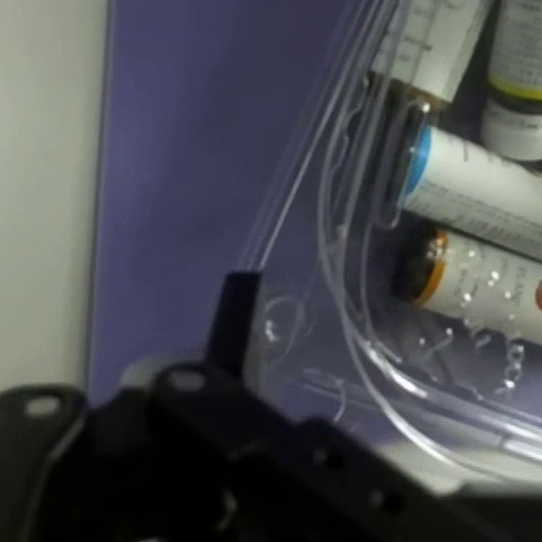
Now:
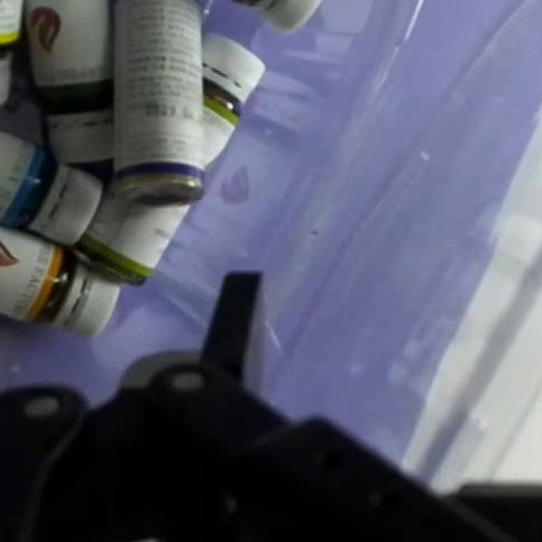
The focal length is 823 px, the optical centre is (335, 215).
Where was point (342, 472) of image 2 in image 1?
on the gripper
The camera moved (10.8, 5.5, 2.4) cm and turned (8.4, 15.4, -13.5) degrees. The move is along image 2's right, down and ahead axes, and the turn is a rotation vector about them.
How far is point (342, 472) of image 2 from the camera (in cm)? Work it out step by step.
Match in image 1: it moves with the camera, so can't triangulate
Depth by eye: about 8.9 cm
